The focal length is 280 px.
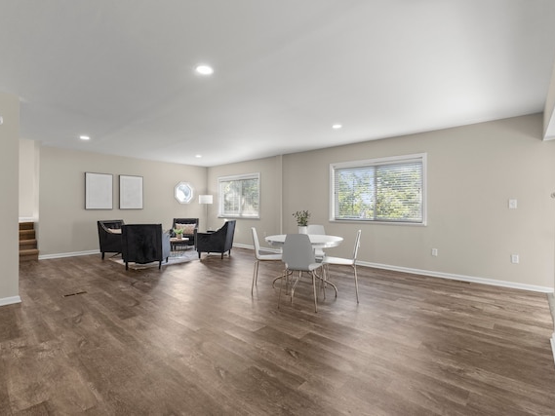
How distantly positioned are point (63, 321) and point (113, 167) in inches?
209

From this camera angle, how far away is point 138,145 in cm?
606

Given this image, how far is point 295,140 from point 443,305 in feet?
12.1

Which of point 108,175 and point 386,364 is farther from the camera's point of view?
point 108,175

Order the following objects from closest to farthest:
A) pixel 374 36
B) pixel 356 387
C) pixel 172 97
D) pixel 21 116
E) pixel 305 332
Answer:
pixel 356 387, pixel 374 36, pixel 305 332, pixel 172 97, pixel 21 116

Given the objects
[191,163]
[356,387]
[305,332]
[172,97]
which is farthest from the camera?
[191,163]

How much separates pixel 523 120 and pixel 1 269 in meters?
7.03

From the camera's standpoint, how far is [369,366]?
2039 millimetres

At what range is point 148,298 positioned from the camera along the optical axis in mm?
3514

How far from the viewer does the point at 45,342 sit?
2.37m

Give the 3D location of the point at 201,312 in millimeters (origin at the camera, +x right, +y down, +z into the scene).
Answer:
(-834, 1143, 3063)

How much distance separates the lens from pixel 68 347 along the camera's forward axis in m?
2.28

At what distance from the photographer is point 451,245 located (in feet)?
15.0

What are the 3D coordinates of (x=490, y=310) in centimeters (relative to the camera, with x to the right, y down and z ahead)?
(240, 116, 317)

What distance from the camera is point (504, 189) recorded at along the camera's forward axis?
4093 millimetres

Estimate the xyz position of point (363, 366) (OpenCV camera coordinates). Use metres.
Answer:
(0.62, 1.15, 2.04)

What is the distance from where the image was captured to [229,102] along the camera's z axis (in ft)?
11.7

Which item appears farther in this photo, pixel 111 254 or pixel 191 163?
pixel 191 163

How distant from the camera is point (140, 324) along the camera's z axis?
107 inches

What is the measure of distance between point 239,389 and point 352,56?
8.89 feet

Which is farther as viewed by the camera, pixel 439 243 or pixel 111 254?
pixel 111 254

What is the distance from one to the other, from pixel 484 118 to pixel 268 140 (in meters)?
3.50

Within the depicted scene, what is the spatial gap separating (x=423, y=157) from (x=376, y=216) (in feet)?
4.43
